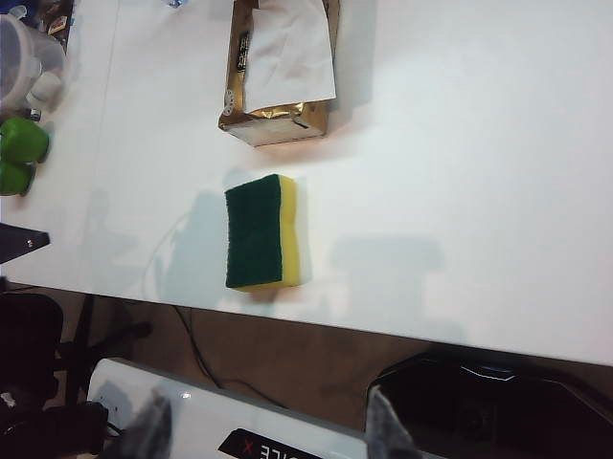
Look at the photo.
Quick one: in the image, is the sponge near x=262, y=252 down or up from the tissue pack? down
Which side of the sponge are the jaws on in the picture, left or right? right
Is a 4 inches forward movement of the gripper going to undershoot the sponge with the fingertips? Yes
